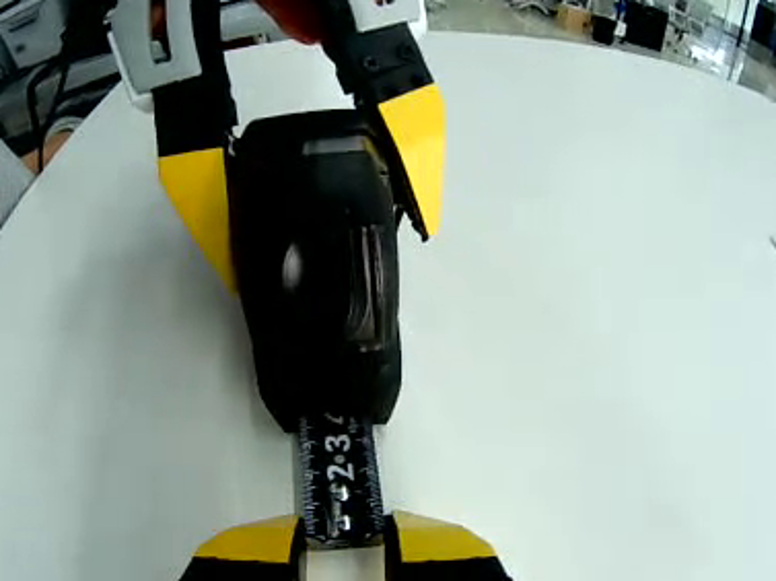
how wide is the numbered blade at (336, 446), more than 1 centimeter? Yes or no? Yes.
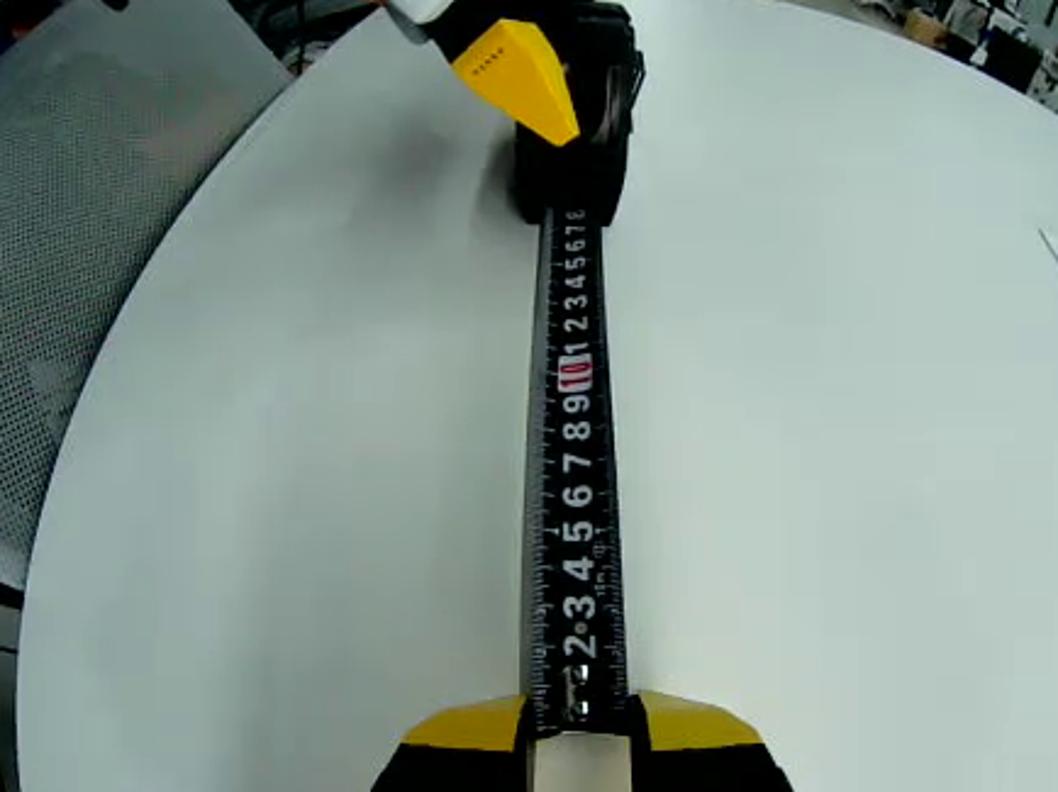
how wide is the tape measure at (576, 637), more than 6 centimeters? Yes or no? No.
